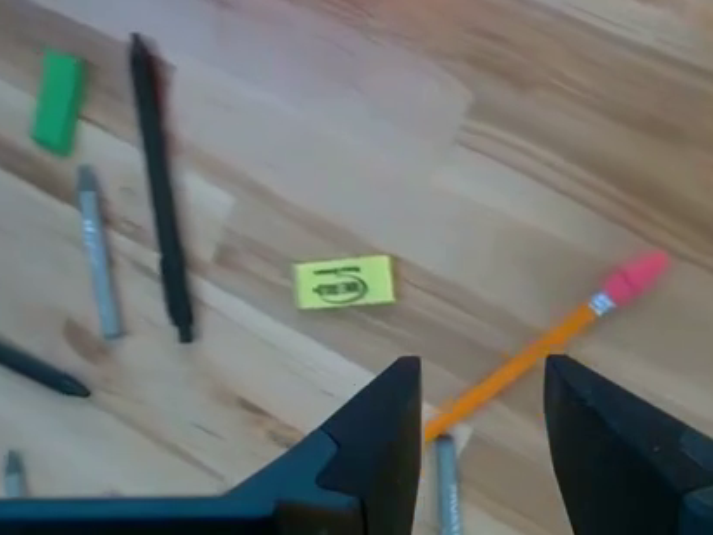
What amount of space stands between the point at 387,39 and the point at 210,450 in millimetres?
213

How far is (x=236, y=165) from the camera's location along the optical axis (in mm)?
270

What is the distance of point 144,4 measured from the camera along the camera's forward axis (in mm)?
281

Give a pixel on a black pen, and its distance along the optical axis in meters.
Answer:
[160,188], 0.283 meters

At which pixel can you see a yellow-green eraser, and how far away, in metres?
(346, 282), 0.247 metres

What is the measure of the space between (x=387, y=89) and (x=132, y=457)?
232 millimetres

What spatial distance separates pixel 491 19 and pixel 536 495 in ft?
0.639

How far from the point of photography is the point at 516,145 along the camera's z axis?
0.711ft

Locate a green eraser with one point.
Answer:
[54, 103]

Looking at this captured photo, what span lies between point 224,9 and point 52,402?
0.229 metres

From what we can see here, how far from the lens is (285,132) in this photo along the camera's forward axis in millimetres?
258

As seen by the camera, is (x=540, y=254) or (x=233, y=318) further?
(x=233, y=318)

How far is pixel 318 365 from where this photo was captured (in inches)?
10.37

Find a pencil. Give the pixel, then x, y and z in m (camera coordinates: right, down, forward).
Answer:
[526,362], at (0.069, 0.039, 0.221)

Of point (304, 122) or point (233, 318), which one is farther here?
point (233, 318)

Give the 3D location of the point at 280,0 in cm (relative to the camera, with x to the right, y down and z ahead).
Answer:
(-3.2, -11.5, 25.2)

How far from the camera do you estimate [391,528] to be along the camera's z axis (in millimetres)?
72

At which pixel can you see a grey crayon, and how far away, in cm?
[96,254], 30.3 cm

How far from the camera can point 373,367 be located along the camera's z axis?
0.252 meters

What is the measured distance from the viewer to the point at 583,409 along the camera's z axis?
0.080 m

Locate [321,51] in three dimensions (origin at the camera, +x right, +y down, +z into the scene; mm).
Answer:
(-14, -92, 247)

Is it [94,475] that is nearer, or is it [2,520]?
[2,520]
